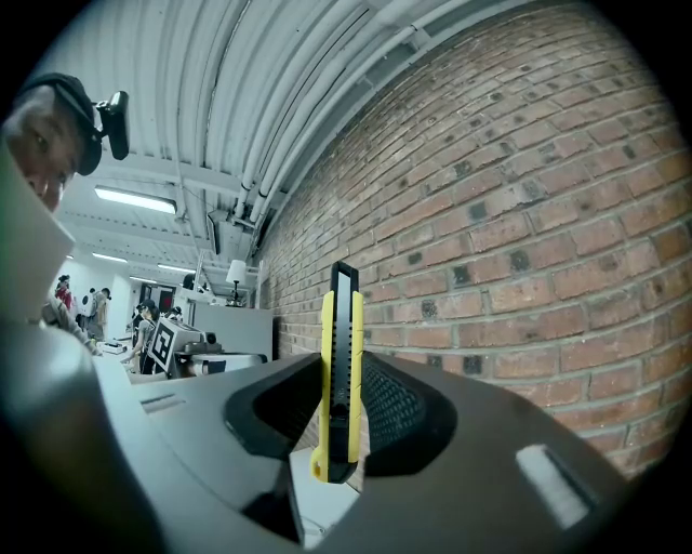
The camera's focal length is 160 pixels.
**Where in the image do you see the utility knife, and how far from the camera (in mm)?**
(338, 356), 106 mm

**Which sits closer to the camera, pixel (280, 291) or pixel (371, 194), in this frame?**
Pixel (371, 194).

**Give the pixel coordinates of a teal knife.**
I can't tell, because I don't see any teal knife.

